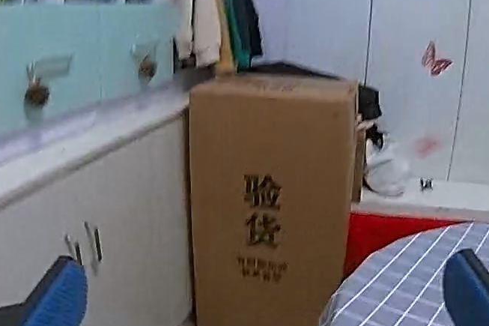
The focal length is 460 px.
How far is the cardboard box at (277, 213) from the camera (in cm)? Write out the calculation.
Physical size ≈ 43.8 cm
Edge pixels: (192, 211), (347, 216)
Size in the image = √((347 − 192)² + (216 − 211)²) = 155 px
Distance = focal length × physical size ÷ size in the image = 460 × 43.8 ÷ 155 = 130.0 cm
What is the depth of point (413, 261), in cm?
58.9
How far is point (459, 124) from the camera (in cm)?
173.8
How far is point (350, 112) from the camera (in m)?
1.155
